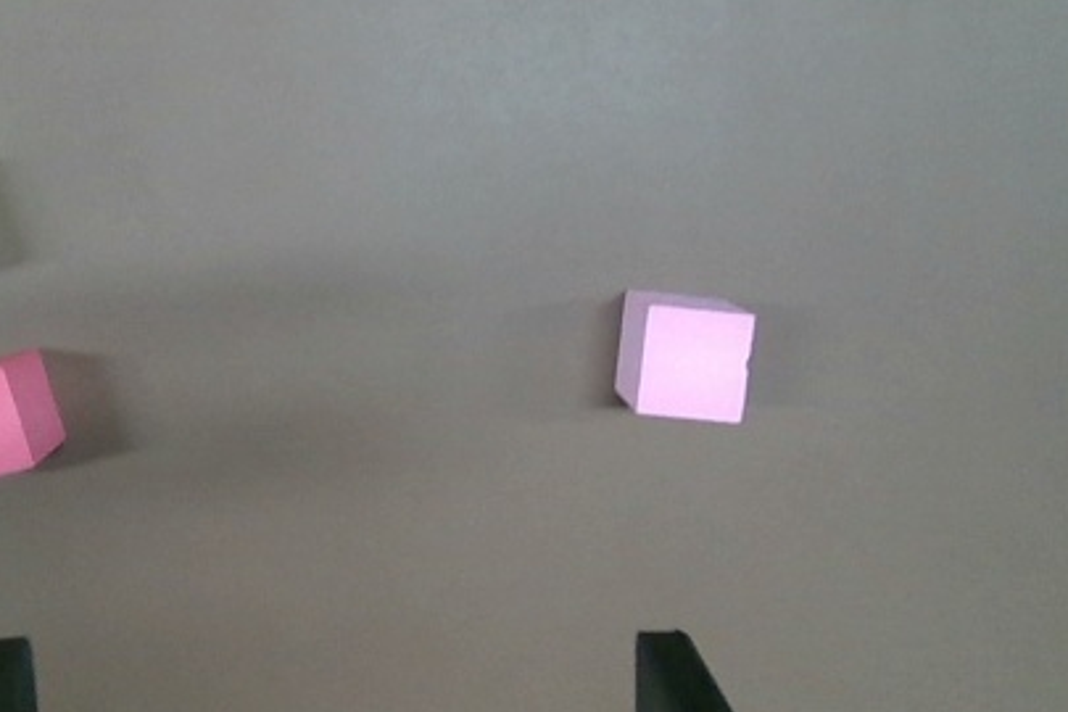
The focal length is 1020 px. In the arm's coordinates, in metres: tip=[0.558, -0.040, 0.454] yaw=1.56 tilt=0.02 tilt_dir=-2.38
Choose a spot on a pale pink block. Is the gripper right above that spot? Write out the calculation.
Pale pink block: at (684, 349)
Spot straight below the gripper: (391, 296)
Offset right in the picture: about 0.161 m
Offset up in the picture: about -0.023 m
Picture right, in the arm's axes = (cos(yaw), sin(yaw)) = (cos(1.56), sin(1.56)) = (0.011, 1.000)
Picture up, in the arm's axes = (-sin(yaw), cos(yaw)) = (-1.000, 0.011)
Move = offset right * picture right + offset up * picture up = 0.161 * (0.011, 1.000) + (-0.023) * (-1.000, 0.011) = (0.025, 0.161) m
Target = tip + move = (0.558, -0.040) + (0.025, 0.161) = (0.583, 0.121) m
Length of the move = sqrt(0.025^2 + 0.161^2) = 0.163 m
Lined up (within 0.02 m)? 0.163 >= 0.02, so no
